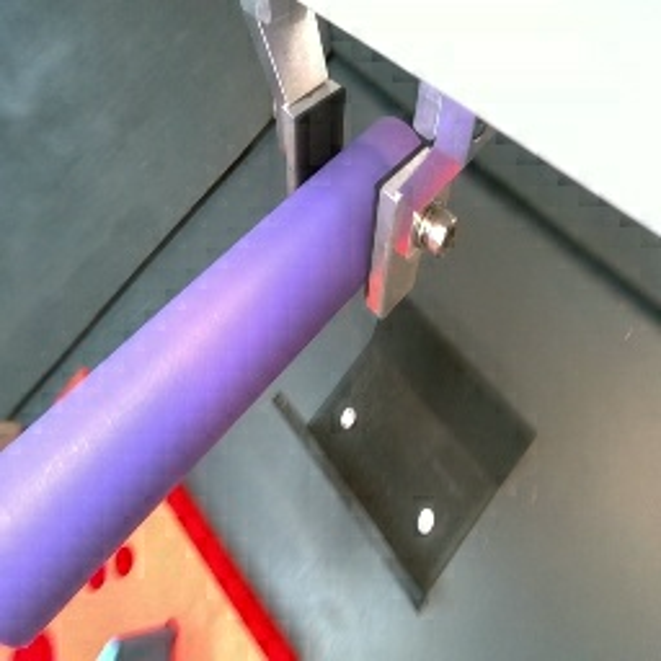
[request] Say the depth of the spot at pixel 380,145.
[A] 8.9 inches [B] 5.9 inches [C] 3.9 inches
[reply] [B]
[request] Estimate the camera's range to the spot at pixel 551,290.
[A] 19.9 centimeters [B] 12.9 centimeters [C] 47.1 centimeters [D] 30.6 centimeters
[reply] [D]
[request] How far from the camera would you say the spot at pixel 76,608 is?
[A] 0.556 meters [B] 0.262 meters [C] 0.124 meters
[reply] [B]
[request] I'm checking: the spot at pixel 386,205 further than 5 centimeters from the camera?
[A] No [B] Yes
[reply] [B]
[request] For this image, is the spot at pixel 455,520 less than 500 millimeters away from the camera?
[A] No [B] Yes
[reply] [B]
